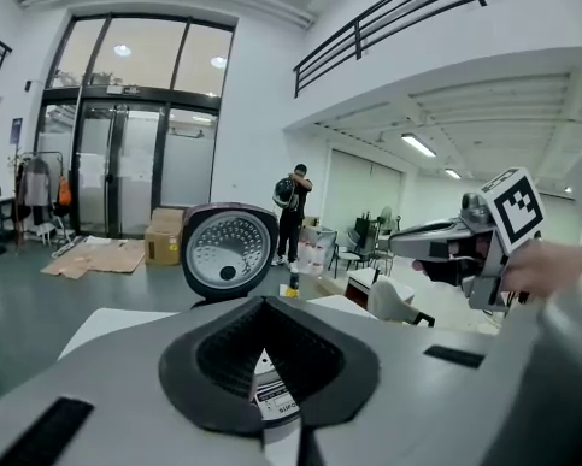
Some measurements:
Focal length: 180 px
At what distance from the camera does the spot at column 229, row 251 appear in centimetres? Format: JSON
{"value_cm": 47}

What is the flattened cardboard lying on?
The flattened cardboard is lying on the grey floor.

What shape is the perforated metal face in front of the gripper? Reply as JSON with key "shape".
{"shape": "round"}

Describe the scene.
A gripper is in the foreground of a bright indoor space with white walls and a grey floor. A person in dark clothes stands further back, and a hand holds another gripper device with a black and white marker on the right. Tall glass doors, cardboard and chairs are also in view.

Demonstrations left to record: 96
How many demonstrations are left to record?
96 demonstrations

